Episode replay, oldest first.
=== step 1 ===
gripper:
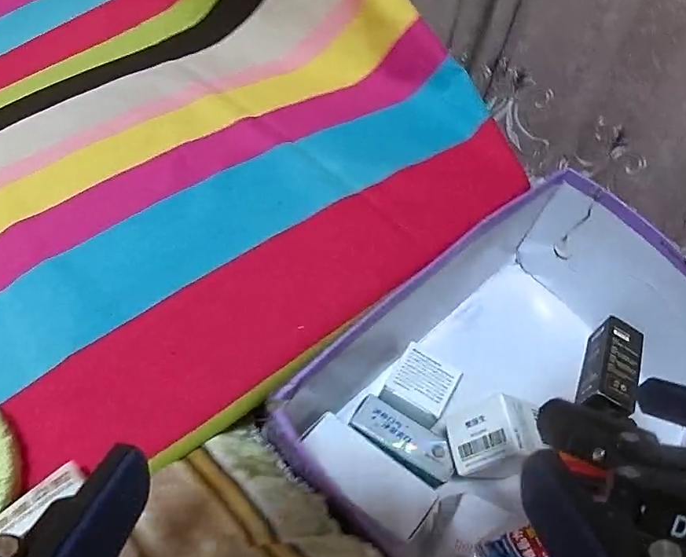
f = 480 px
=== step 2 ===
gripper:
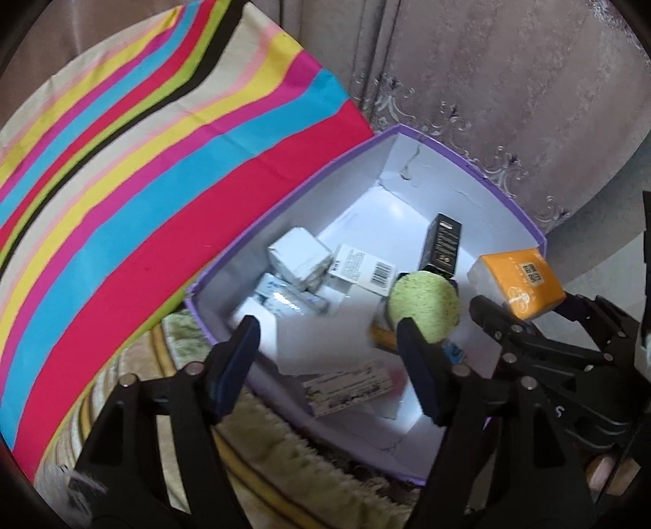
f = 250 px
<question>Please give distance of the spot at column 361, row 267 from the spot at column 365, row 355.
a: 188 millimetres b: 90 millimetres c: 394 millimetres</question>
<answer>b</answer>
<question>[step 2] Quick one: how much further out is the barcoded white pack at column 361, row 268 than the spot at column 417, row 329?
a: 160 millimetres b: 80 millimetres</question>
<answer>a</answer>
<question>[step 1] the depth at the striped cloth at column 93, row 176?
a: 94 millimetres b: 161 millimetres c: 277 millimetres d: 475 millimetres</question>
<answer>c</answer>
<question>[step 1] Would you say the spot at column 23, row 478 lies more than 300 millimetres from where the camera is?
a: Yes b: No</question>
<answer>b</answer>
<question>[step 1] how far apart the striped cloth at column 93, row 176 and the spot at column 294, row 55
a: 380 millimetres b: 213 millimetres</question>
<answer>b</answer>
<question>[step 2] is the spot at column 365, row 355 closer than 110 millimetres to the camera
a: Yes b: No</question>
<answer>b</answer>
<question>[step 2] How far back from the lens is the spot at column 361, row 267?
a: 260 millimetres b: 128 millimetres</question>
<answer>a</answer>
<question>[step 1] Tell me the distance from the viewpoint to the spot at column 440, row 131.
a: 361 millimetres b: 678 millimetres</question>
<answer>a</answer>
